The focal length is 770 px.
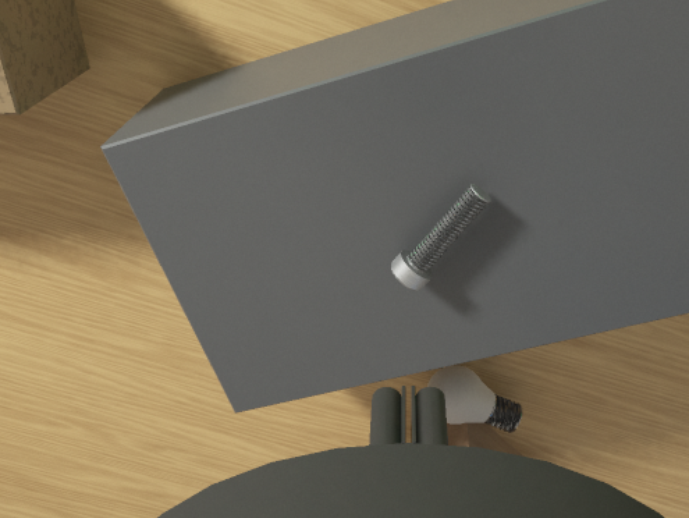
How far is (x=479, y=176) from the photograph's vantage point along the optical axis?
0.227 metres

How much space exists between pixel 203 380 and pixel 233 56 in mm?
148

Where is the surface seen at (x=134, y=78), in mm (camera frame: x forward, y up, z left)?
(292, 66, 77)

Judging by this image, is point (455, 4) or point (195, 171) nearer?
point (195, 171)

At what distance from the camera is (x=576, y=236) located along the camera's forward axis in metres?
0.233

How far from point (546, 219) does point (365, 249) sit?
57 millimetres

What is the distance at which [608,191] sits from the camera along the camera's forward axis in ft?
0.740

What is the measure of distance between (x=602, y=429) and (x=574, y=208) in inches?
6.26

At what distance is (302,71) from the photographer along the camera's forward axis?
0.240 meters

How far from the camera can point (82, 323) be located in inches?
13.60

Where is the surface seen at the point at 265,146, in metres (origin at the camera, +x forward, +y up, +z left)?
(0.230, 0.033, 0.023)

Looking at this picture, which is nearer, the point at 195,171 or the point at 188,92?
the point at 195,171

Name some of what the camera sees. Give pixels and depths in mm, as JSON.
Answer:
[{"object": "box", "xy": [532, 98], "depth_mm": 215}, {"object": "bulb", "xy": [475, 400], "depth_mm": 319}, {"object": "bolt", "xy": [439, 240], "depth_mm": 228}]

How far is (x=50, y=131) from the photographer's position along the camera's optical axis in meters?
0.305

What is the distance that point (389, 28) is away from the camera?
0.845 feet

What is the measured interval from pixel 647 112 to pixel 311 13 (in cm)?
12.2

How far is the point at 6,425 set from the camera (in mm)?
377
